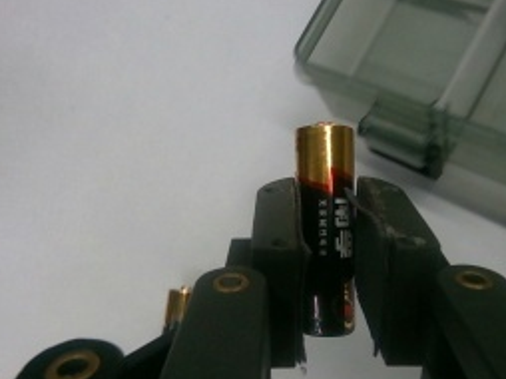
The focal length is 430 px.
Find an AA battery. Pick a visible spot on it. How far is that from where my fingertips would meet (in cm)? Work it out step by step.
Where the fingertips would meet: pixel (328, 250), depth ≈ 11.2 cm
AA battery: pixel (325, 138), depth ≈ 10.2 cm
Forward = object depth - fingertip depth = 10.2 - 11.2 = -1.0 cm
Right of the fingertips ≈ -0.1 cm
Down from the fingertips ≈ -2.7 cm
Distance = √(forward² + right² + down²) = √((-1.0)² + (-0.1)² + (-2.7)²) = 2.9 cm
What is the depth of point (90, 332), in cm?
18.9
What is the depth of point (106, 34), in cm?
22.2
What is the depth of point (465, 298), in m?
0.069
